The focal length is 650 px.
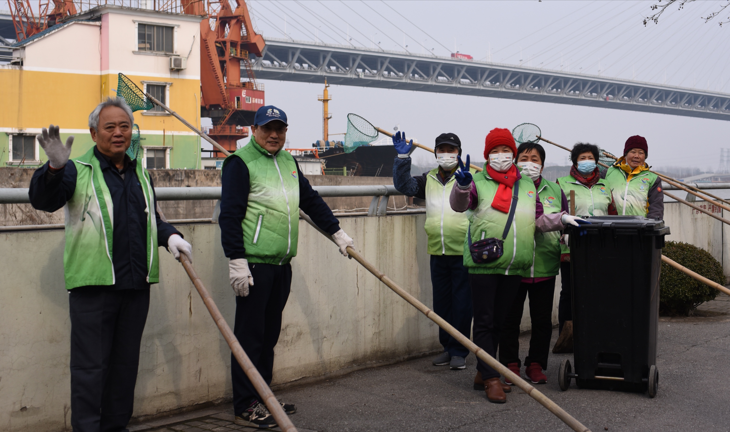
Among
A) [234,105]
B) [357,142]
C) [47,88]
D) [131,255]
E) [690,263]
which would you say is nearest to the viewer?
[131,255]

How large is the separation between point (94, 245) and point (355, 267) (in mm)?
2439

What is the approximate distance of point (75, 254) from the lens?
3.05 m

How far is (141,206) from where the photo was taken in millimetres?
3242

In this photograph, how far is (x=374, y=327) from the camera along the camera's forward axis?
527cm

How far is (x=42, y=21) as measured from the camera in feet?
127

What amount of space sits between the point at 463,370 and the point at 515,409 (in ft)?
3.37

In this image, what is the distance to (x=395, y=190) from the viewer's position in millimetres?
5328

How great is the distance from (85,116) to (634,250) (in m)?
32.2

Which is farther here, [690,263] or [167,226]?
[690,263]

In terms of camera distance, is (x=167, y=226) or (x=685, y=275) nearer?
(x=167, y=226)

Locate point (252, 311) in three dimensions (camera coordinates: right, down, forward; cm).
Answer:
(-67, 57, 383)

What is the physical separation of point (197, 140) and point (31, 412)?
1263 inches

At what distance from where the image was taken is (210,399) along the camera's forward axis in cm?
425

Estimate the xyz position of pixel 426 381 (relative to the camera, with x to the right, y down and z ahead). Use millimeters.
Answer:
(459, 1237, 4840)

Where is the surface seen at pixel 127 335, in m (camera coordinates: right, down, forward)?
(-1.18, 0.60, 3.23)

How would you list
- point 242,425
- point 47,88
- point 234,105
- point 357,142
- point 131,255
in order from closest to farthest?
point 131,255 < point 242,425 < point 357,142 < point 47,88 < point 234,105

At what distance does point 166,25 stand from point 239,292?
3266 cm

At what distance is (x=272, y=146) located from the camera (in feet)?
12.8

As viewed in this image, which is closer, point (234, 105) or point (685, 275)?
point (685, 275)

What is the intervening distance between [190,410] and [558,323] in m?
4.07

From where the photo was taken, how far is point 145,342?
12.9 ft

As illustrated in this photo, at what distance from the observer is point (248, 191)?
3.79 metres
